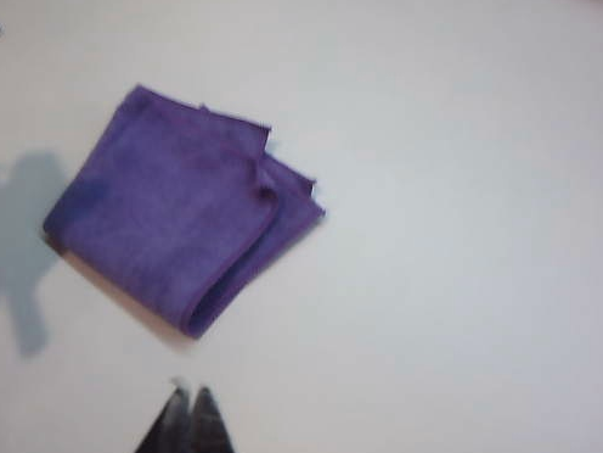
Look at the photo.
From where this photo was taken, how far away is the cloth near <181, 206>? Approximately 16.5 inches.
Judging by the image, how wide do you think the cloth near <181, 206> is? Approximately 6.6 inches.
